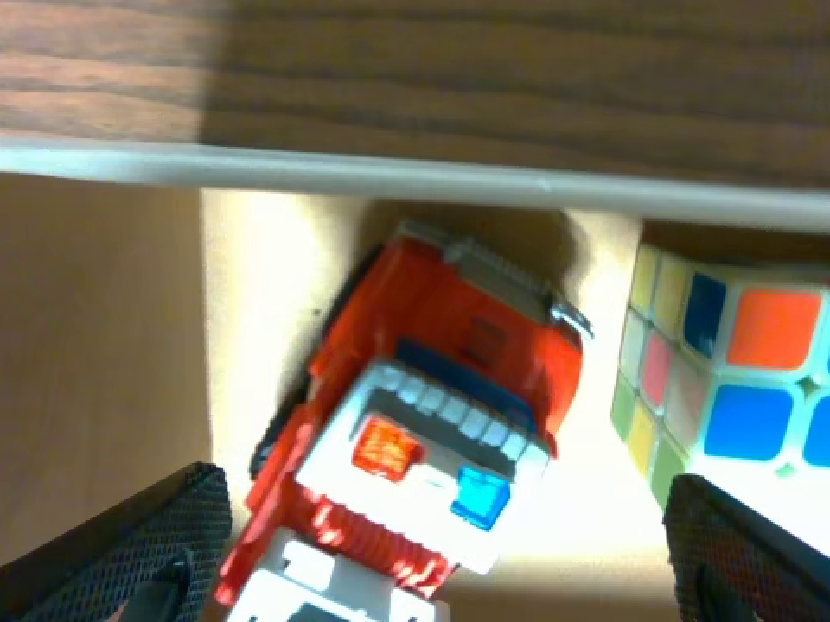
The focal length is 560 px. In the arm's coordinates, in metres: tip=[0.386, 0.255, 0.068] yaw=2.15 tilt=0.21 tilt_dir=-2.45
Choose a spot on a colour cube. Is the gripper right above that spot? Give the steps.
Colour cube: at (806, 391)
Where the gripper would land: (442, 502)
Gap right in the picture ≈ 0.069 m
Gap up in the picture ≈ 0.016 m
Picture right, in the arm's axes = (cos(yaw), sin(yaw)) = (cos(2.15), sin(2.15)) = (-0.547, 0.837)
Picture up, in the arm's axes = (-sin(yaw), cos(yaw)) = (-0.837, -0.547)
Move = gap right * picture right + gap up * picture up = 0.069 * (-0.547, 0.837) + 0.016 * (-0.837, -0.547) = (-0.051, 0.049) m
Goal = tip + move = (0.386, 0.255) + (-0.051, 0.049) = (0.335, 0.304) m
Length of the move = sqrt((-0.051)^2 + 0.049^2) = 0.071 m
Lined up (within 0.02 m)? 0.071 >= 0.02, so no
